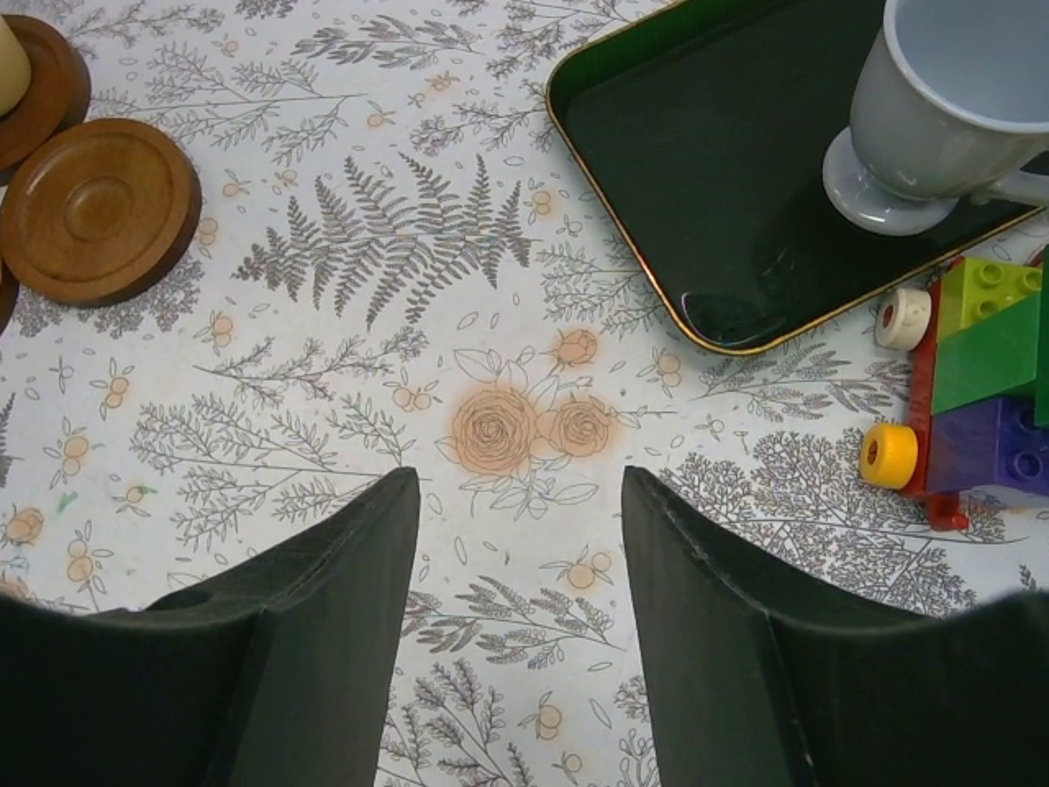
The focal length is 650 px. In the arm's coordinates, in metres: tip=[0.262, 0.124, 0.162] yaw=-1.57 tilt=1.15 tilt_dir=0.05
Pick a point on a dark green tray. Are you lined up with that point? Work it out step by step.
Dark green tray: at (697, 115)
Where the gripper would land if it went straight down: (557, 533)
Offset right in the picture ≈ 0.076 m
Offset up in the picture ≈ 0.212 m
Picture right, in the arm's axes = (cos(yaw), sin(yaw)) = (cos(-1.57), sin(-1.57)) = (0.001, -1.000)
Picture up, in the arm's axes = (-sin(yaw), cos(yaw)) = (1.000, 0.001)
Move = offset right × picture right + offset up × picture up = 0.076 × (0.001, -1.000) + 0.212 × (1.000, 0.001) = (0.212, -0.076) m
New position = tip + move = (0.262, 0.124) + (0.212, -0.076) = (0.474, 0.048) m
Distance to move = √(0.212² + (-0.076)²) = 0.225 m
Lined up (within 0.02 m)? 0.225 ≥ 0.02, so no
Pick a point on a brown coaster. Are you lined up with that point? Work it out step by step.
Brown coaster: at (100, 213)
Where the gripper would land if it went straight down: (557, 533)
Offset right in the picture ≈ -0.246 m
Offset up in the picture ≈ 0.170 m
Picture right, in the arm's axes = (cos(yaw), sin(yaw)) = (cos(-1.57), sin(-1.57)) = (0.001, -1.000)
Picture up, in the arm's axes = (-sin(yaw), cos(yaw)) = (1.000, 0.001)
Move = offset right × picture right + offset up × picture up = -0.246 × (0.001, -1.000) + 0.170 × (1.000, 0.001) = (0.170, 0.246) m
New position = tip + move = (0.262, 0.124) + (0.170, 0.246) = (0.432, 0.370) m
Distance to move = √(0.170² + 0.246²) = 0.299 m
Lined up (within 0.02 m)? 0.299 ≥ 0.02, so no
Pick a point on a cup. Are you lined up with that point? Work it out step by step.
Cup: at (948, 118)
Where the gripper would land if it went straight down: (557, 533)
Offset right in the picture ≈ 0.139 m
Offset up in the picture ≈ 0.127 m
Picture right, in the arm's axes = (cos(yaw), sin(yaw)) = (cos(-1.57), sin(-1.57)) = (0.001, -1.000)
Picture up, in the arm's axes = (-sin(yaw), cos(yaw)) = (1.000, 0.001)
Move = offset right × picture right + offset up × picture up = 0.139 × (0.001, -1.000) + 0.127 × (1.000, 0.001) = (0.127, -0.139) m
New position = tip + move = (0.262, 0.124) + (0.127, -0.139) = (0.389, -0.015) m
Distance to move = √(0.127² + (-0.139)²) = 0.188 m
Lined up (within 0.02 m)? 0.188 ≥ 0.02, so no
